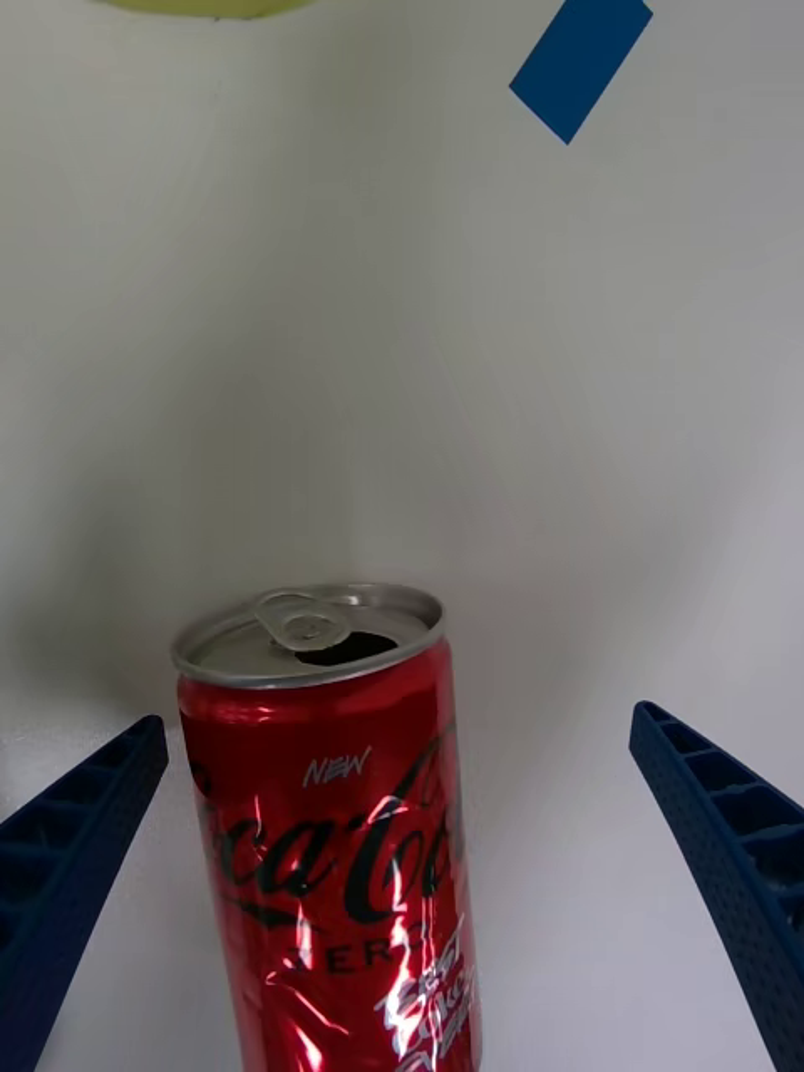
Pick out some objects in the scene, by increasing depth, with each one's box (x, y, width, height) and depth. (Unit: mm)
- red soda can: [174, 585, 307, 487], 104 mm
- yellow round object: [109, 0, 203, 18], 130 mm
- blue rectangle: [511, 0, 141, 144], 153 mm

